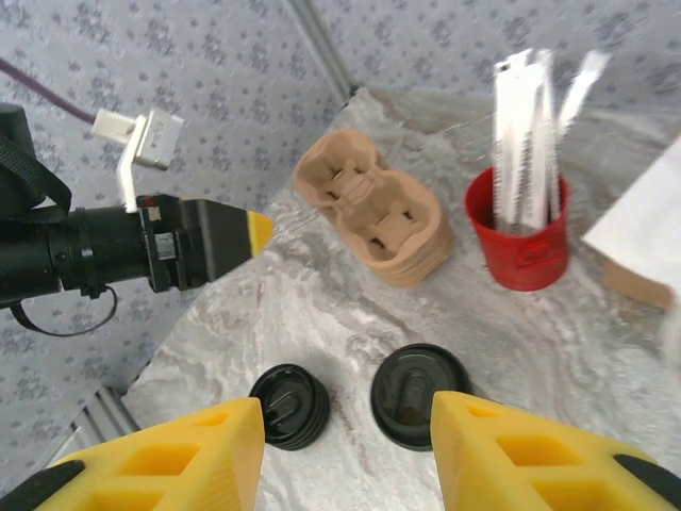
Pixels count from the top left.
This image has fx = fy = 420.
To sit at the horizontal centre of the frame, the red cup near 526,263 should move left.
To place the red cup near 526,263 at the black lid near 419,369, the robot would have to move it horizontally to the left in the image.
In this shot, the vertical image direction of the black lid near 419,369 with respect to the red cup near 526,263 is down.
